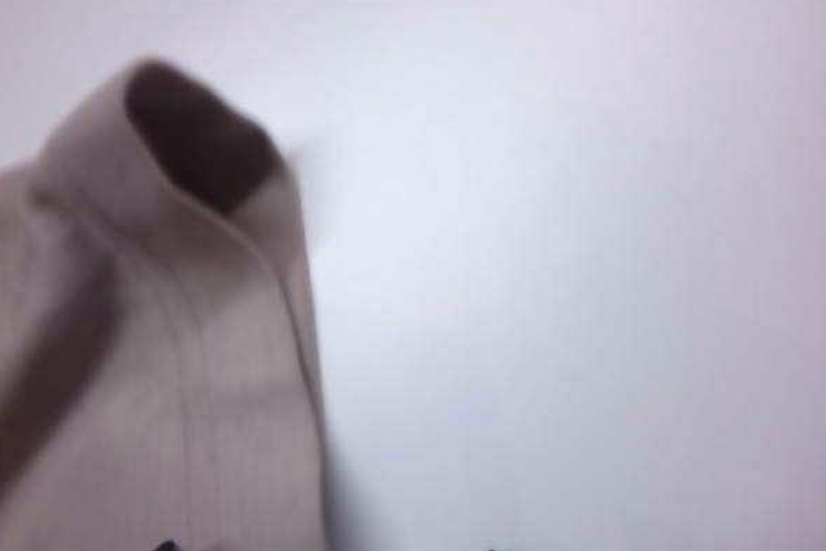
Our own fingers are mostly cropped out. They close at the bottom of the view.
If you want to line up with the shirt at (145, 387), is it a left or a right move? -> I'm going with left.
